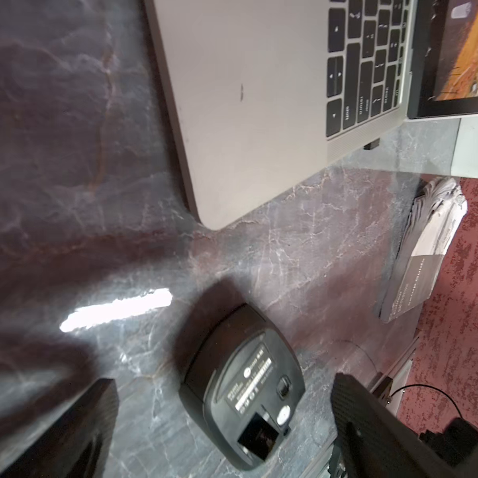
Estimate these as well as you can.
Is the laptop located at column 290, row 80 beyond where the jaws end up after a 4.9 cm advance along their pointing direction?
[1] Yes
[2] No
1

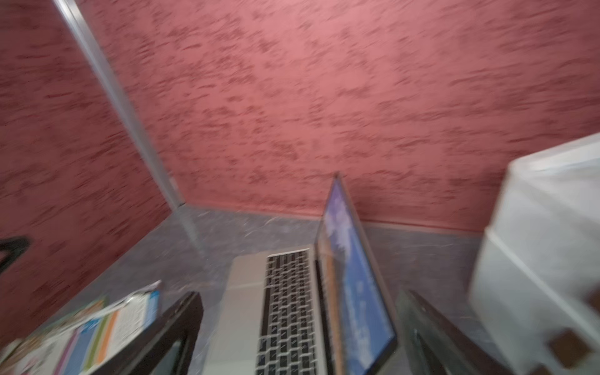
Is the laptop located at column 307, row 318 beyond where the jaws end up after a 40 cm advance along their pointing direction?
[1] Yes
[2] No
2

